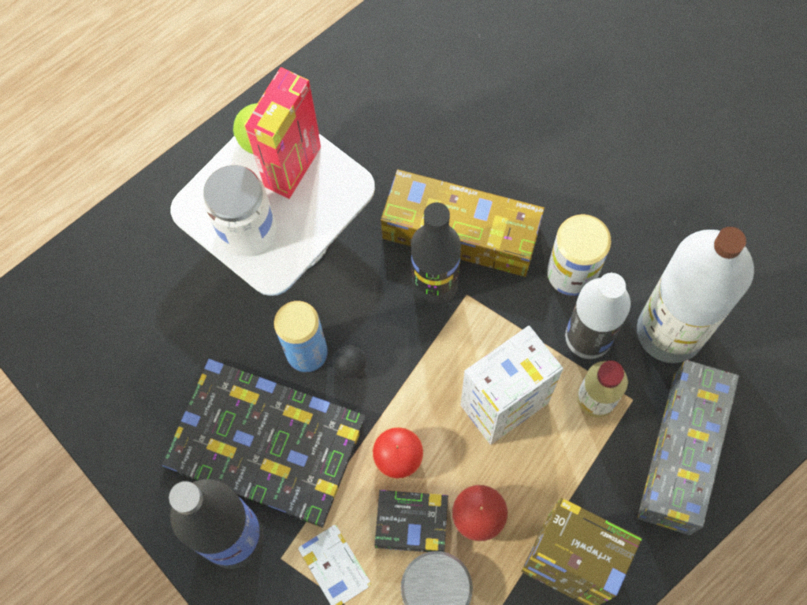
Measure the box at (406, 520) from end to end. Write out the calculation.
True size ≈ 8.3 cm
Endpoints: (377, 518), (445, 524)
Size in the image = √((445 − 377)² + (524 − 518)²) = 68 px
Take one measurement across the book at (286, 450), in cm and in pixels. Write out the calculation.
True size ≈ 21.6 cm
Endpoints: (185, 412), (344, 472)
Size in the image = √((344 − 185)² + (472 − 412)²) = 170 px
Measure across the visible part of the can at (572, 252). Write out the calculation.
True size ≈ 6.3 cm
Endpoints: (554, 245), (602, 264)
Size in the image = √((602 − 554)² + (264 − 245)²) = 52 px
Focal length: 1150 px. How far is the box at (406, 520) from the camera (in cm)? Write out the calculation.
Depth = focal length × true size / size in the image = 1150 × 8.3 / 68 = 140.4 cm
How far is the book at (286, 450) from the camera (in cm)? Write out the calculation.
Depth = focal length × true size / size in the image = 1150 × 21.6 / 170 = 146.1 cm
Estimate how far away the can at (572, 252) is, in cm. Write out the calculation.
Depth = focal length × true size / size in the image = 1150 × 6.3 / 52 = 139.3 cm
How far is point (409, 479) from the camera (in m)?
1.432
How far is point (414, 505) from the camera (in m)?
1.394
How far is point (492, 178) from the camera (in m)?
1.564
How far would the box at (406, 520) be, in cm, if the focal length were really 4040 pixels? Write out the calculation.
Depth = focal length × true size / size in the image = 4040 × 8.3 / 68 = 493.1 cm
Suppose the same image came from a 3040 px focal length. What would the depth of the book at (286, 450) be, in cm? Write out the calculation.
Depth = focal length × true size / size in the image = 3040 × 21.6 / 170 = 386.3 cm
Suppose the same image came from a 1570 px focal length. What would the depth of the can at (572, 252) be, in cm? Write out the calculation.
Depth = focal length × true size / size in the image = 1570 × 6.3 / 52 = 190.2 cm
